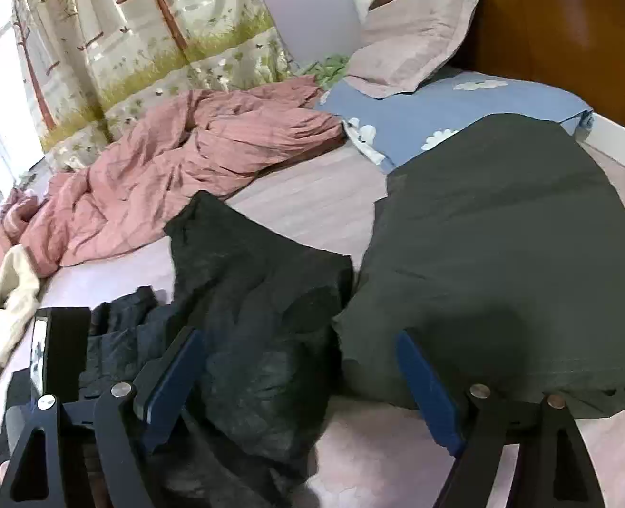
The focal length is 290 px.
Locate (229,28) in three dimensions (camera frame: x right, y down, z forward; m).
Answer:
(-0.316, -0.898, 0.868)

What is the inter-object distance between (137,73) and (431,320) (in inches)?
49.95

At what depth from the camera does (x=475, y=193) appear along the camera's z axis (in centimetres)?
22.2

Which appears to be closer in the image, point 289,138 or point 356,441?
point 356,441

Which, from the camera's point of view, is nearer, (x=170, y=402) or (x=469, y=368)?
(x=170, y=402)

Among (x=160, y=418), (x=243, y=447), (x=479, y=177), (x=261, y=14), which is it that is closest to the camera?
(x=160, y=418)

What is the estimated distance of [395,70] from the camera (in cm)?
52.4

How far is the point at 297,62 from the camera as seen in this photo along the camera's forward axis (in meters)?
1.10

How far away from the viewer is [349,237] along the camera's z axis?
37.5cm

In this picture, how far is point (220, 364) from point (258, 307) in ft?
0.20

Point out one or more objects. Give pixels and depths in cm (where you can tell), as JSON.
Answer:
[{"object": "pink pillow", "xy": [415, 45], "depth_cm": 50.4}, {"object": "cream garment", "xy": [5, 302]}, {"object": "brown headboard", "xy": [586, 26]}, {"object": "pink duvet", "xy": [167, 178], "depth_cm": 57.4}, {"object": "curtain", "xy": [148, 26], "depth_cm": 74.1}, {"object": "blue pillow", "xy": [443, 107], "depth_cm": 39.9}]

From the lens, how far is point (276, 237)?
38.9 cm

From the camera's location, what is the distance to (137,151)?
65.5 centimetres

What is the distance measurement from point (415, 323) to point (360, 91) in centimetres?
59.0

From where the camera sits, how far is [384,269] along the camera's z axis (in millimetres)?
218

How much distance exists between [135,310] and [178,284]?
2.79 inches

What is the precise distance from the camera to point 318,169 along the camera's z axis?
1.775 feet

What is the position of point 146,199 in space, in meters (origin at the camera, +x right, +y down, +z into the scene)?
(-0.355, -0.118, 0.548)
